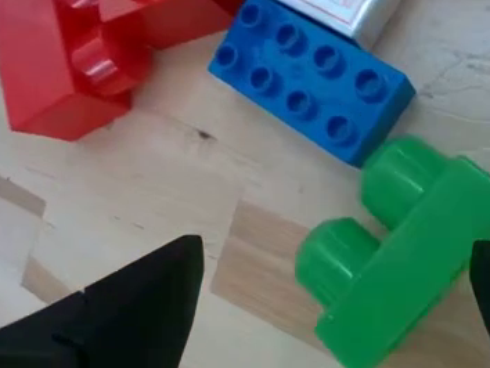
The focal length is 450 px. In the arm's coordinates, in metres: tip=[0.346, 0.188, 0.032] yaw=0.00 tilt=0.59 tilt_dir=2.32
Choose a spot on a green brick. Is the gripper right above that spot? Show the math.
Green brick: at (409, 263)
Going straight down, the gripper lands at: (364, 249)
Error right in the image ≈ 0.013 m
Error up in the image ≈ -0.003 m
Image right, in the arm's axes = (cos(yaw), sin(yaw)) = (cos(0.00), sin(0.00)) = (1.000, 0.000)
Image up, in the arm's axes = (-sin(yaw), cos(yaw)) = (0.000, 1.000)
Move = error right × image right + error up × image up = 0.013 × (1.000, 0.000) + (-0.003) × (0.000, 1.000) = (0.013, -0.003) m
Target = tip + move = (0.346, 0.188) + (0.013, -0.003) = (0.359, 0.185) m
Distance to move = √(0.013² + (-0.003)²) = 0.013 m
Lined up (within 0.02 m)? 0.013 < 0.02, so yes
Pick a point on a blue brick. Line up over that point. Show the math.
Blue brick: at (313, 76)
Going straight down, the gripper lands at: (364, 249)
Error right in the image ≈ -0.018 m
Error up in the image ≈ 0.053 m
Image right, in the arm's axes = (cos(yaw), sin(yaw)) = (cos(0.00), sin(0.00)) = (1.000, 0.000)
Image up, in the arm's axes = (-sin(yaw), cos(yaw)) = (0.000, 1.000)
Move = error right × image right + error up × image up = -0.018 × (1.000, 0.000) + 0.053 × (0.000, 1.000) = (-0.018, 0.053) m
Target = tip + move = (0.346, 0.188) + (-0.018, 0.053) = (0.328, 0.241) m
Distance to move = √((-0.018)² + 0.053²) = 0.056 m
Lined up to begin with (within 0.02 m)? 0.056 ≥ 0.02, so no
